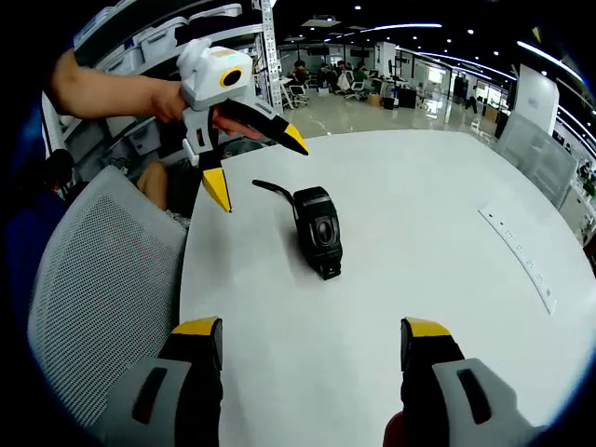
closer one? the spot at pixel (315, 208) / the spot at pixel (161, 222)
The spot at pixel (315, 208)
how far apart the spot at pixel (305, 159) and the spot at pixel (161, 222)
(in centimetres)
~34.9 cm
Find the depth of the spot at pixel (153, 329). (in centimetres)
~18.7 cm
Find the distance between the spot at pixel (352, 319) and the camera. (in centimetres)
~20.2 cm
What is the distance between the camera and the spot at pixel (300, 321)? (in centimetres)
~20.7 cm
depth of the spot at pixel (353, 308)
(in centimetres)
~21.1 cm
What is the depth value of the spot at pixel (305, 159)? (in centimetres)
~46.2 cm
